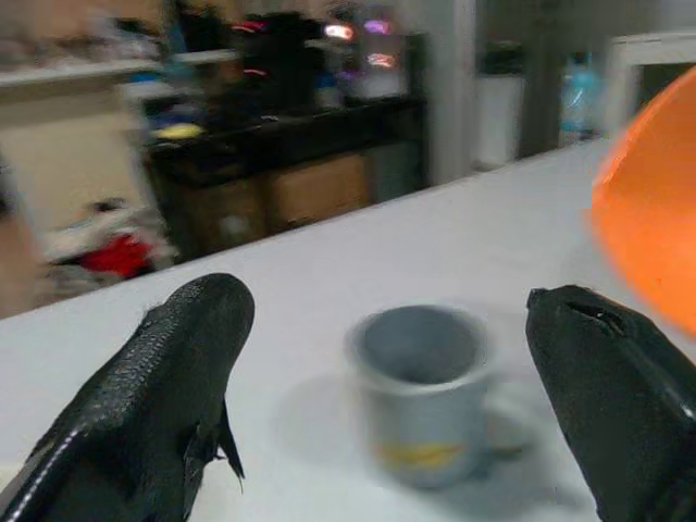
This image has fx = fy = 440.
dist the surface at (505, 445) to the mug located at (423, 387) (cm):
9.4
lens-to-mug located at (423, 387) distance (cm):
22.0
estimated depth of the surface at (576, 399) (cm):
8.2
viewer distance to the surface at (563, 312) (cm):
8.7
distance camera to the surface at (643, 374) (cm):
6.7
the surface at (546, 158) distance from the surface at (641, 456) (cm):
91.2
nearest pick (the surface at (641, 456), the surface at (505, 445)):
surface at (641, 456)
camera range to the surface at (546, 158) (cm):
87.7
